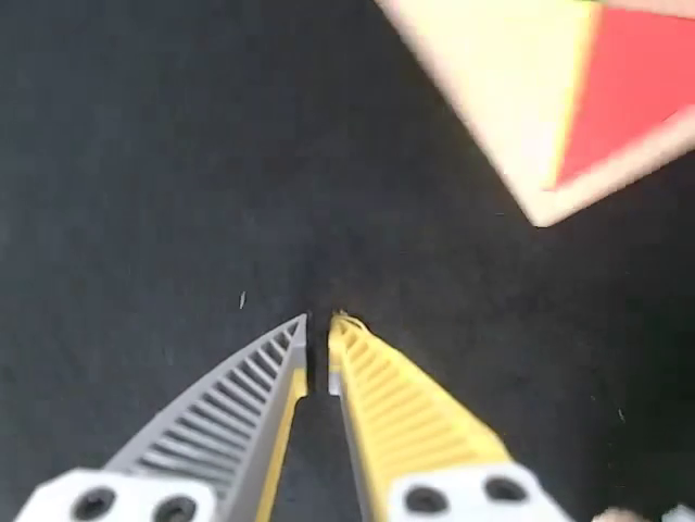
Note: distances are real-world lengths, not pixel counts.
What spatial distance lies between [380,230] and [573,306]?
8.5cm

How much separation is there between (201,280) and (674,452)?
221 millimetres

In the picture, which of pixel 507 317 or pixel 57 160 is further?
pixel 57 160

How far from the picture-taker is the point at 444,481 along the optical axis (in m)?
0.074

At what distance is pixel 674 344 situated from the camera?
0.196m

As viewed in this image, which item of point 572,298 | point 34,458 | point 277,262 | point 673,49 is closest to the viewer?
point 673,49

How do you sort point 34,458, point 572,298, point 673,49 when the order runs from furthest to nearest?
1. point 34,458
2. point 572,298
3. point 673,49

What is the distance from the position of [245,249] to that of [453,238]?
9.6 centimetres

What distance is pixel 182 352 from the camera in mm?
253

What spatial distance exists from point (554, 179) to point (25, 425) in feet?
1.008

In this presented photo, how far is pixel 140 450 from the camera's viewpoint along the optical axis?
3.23 inches

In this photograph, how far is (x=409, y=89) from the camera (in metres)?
0.207

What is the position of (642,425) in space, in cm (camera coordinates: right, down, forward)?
(12.6, 7.0, 20.4)

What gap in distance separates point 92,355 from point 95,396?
0.078 ft

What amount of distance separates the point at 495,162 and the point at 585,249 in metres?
0.050

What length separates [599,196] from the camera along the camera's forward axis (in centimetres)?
19.0

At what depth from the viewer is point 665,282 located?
0.193 m

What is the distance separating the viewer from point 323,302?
0.230 meters

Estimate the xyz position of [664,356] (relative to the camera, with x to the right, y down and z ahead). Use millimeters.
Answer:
(131, 40, 198)

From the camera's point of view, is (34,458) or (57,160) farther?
(34,458)

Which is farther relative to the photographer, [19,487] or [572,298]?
[19,487]

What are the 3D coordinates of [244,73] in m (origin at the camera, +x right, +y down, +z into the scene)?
(-0.041, -0.081, 0.222)

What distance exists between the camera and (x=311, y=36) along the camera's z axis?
21.2cm
